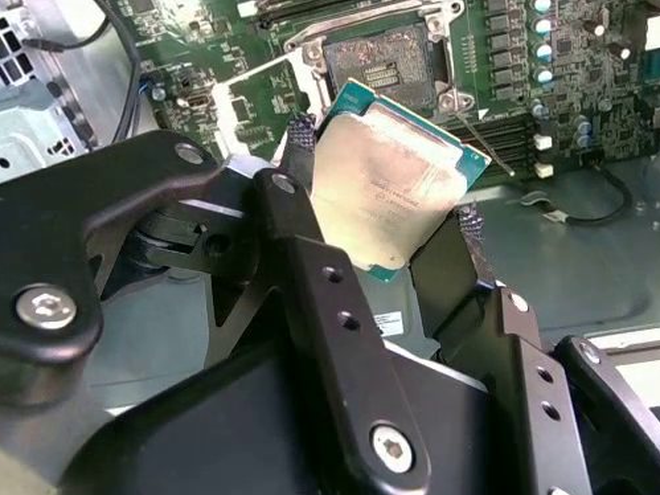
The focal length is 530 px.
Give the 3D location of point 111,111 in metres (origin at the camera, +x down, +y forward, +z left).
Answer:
(-0.089, 0.342, 0.143)

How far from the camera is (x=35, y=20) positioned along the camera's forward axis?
0.31m

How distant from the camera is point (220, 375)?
6.9 cm

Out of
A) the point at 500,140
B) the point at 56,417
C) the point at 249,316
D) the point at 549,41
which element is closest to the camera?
the point at 56,417

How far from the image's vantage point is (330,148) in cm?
13.7

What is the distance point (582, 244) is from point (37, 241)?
28.4 cm

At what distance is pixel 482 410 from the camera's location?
0.289 feet

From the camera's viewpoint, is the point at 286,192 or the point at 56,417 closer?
the point at 56,417

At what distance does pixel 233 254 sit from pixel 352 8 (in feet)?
0.73

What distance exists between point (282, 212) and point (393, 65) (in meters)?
0.23

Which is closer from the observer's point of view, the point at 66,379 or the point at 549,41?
the point at 66,379

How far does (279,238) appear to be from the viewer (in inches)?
3.66

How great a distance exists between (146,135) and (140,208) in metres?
0.02

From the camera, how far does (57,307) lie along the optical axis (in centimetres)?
6.2

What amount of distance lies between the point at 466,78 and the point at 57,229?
10.98 inches

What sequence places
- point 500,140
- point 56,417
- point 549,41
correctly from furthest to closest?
1. point 500,140
2. point 549,41
3. point 56,417

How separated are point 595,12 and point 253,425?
0.31 m

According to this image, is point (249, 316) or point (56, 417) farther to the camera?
point (249, 316)

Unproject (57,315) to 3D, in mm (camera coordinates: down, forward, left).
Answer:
(8, 62, 32)

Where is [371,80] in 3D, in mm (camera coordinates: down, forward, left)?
(-99, 308, -24)

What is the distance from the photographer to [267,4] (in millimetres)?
280

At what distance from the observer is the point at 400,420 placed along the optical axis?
0.07 metres

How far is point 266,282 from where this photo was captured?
92mm
